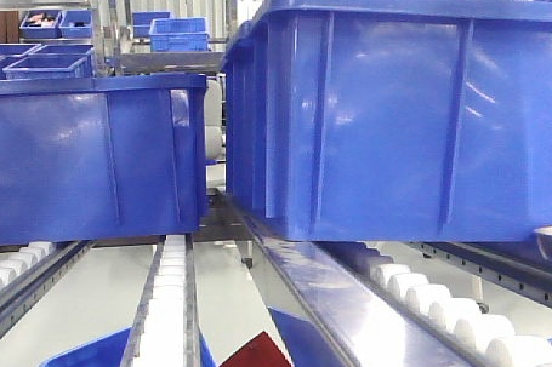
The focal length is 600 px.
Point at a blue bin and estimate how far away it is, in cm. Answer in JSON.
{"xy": [4, 162], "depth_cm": 58.7}
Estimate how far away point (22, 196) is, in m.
0.59
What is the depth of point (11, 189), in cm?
58.7
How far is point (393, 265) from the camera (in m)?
0.49
